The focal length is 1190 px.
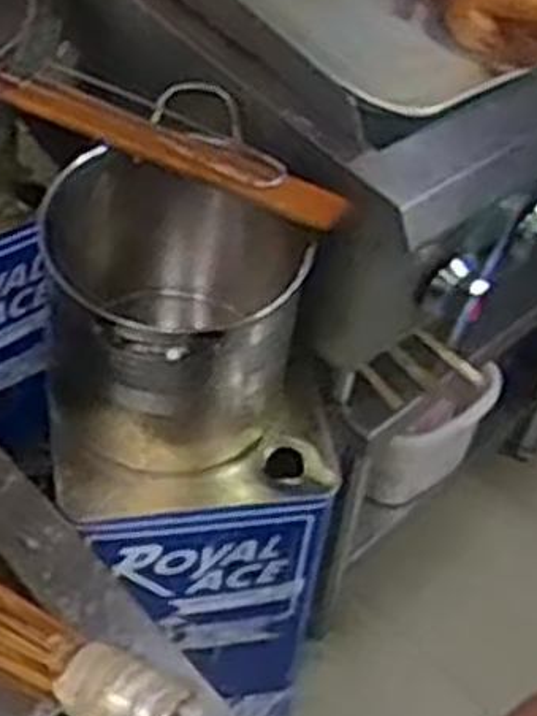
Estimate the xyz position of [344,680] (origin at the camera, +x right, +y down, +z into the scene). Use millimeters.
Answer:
(106, 453, 1748)

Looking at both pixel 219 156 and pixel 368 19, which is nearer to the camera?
pixel 219 156

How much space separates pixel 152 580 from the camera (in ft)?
3.529

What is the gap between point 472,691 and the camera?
69.84 inches

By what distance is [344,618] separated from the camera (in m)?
1.781

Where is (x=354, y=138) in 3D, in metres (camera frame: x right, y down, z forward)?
(0.071, -0.183, 0.989)

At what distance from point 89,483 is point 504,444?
3.495 ft

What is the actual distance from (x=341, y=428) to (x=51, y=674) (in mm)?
506

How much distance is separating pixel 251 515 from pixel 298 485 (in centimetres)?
4.9

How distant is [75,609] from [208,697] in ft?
0.395

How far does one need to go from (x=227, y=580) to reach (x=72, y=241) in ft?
1.110

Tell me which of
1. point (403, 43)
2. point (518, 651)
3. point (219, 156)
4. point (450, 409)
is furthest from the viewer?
point (518, 651)

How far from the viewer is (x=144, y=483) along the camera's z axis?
1041 mm

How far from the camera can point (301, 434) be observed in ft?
3.505

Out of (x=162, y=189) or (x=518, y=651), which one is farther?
(x=518, y=651)

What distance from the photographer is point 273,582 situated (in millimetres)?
1108

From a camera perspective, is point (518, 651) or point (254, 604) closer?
point (254, 604)

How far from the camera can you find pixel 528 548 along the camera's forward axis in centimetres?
189.9

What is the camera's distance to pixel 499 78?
3.380 ft

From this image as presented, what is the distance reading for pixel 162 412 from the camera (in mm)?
954

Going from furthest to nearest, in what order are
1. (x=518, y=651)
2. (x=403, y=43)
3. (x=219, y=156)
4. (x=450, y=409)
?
(x=518, y=651) → (x=450, y=409) → (x=403, y=43) → (x=219, y=156)

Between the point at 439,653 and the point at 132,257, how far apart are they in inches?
36.71

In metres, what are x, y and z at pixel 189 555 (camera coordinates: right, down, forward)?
(-0.070, 0.172, 1.066)
